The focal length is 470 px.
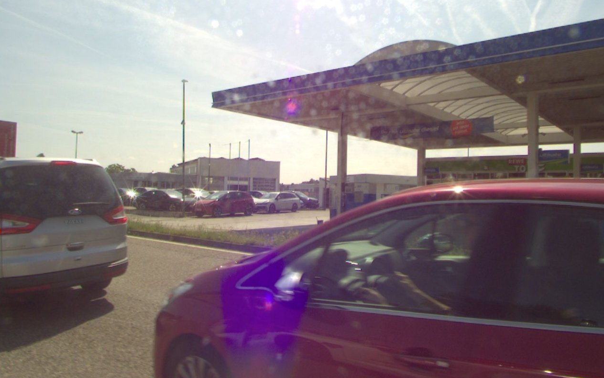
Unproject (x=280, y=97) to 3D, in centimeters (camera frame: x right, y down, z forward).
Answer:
(-84, -346, 1824)

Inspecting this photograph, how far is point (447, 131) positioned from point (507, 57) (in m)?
6.55

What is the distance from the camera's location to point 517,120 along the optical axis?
95.1 feet

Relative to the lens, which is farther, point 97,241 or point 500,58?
point 500,58

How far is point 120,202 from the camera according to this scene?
552 centimetres

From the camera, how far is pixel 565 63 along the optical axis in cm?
1348

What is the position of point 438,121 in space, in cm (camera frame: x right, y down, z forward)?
(681, -325, 2389)

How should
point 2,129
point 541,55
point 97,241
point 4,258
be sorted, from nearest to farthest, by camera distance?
point 4,258 < point 97,241 < point 541,55 < point 2,129

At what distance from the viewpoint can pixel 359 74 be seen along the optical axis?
16054 mm

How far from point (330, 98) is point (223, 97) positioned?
4.92 m

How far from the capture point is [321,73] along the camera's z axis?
17011 millimetres

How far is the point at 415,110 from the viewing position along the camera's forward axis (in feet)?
68.1

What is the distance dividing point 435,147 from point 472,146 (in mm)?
2597

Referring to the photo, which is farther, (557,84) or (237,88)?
(237,88)

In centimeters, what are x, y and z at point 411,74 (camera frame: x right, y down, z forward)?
(342, -348, 1489)

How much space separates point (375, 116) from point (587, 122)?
1010cm

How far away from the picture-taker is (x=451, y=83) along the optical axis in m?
20.4

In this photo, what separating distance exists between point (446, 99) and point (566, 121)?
801 cm

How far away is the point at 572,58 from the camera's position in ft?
42.8

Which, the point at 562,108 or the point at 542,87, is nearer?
the point at 542,87

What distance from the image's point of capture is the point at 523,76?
14.9m

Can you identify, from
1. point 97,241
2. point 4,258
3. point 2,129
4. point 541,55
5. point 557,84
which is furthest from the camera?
point 2,129

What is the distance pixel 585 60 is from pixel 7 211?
14174 millimetres
